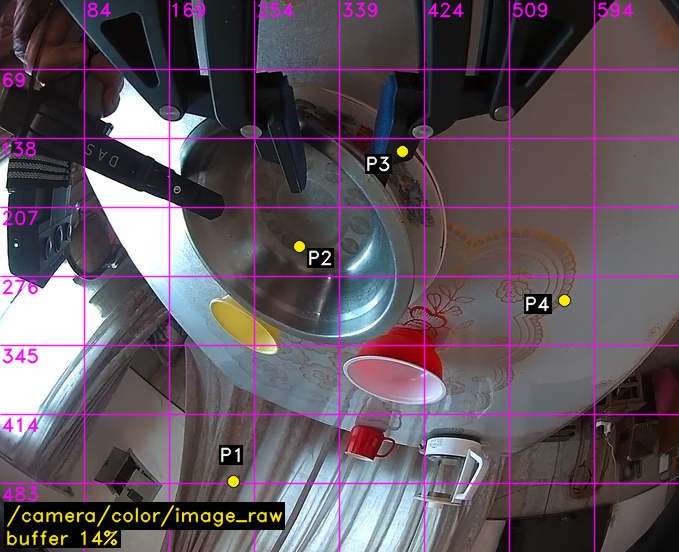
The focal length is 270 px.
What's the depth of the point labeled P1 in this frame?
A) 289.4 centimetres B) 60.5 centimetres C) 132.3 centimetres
C
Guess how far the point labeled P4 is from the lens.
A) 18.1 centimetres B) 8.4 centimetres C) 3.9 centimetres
A
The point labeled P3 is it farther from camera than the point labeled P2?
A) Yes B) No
B
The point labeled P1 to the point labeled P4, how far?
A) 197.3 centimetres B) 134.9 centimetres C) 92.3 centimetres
A
